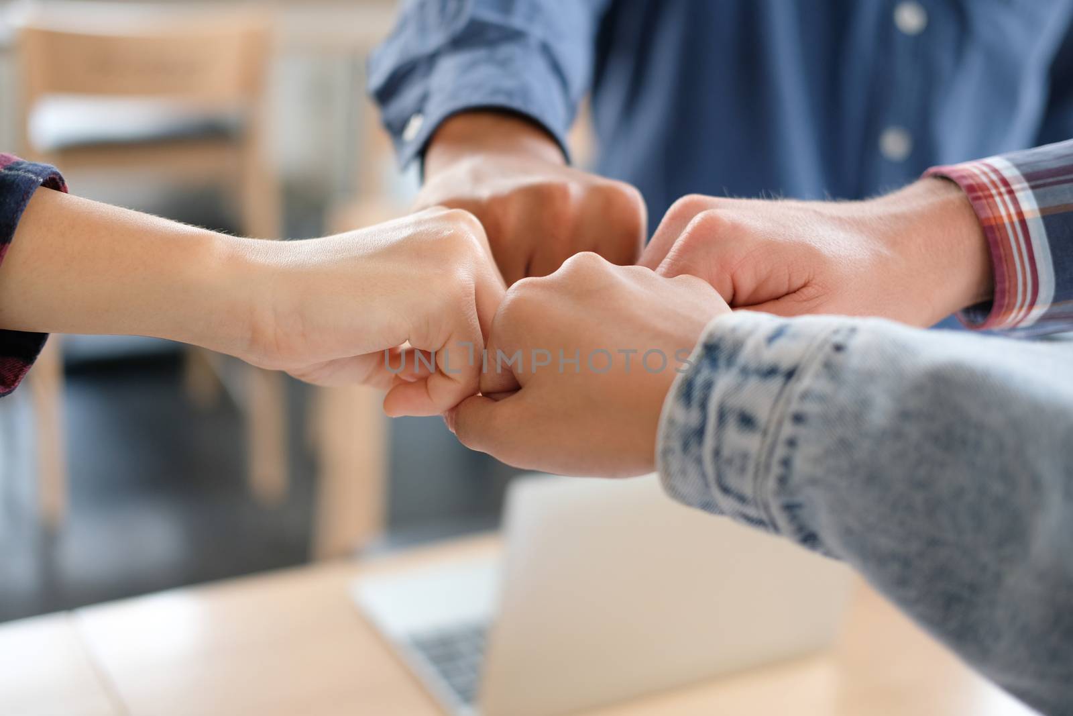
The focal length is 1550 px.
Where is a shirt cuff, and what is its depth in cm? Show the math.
Position in the image: (744, 417)
Endpoints: (711, 511), (776, 318)
Size in the image = √((776 - 711)² + (511 - 318)²) = 204 px
Real size ≈ 9.5 cm
Distance from the camera = focal length × real size / size in the image = 1550 × 9.5 / 204 = 72.2 cm
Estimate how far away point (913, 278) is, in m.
0.916
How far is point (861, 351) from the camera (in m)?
0.704
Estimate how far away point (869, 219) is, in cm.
92.4
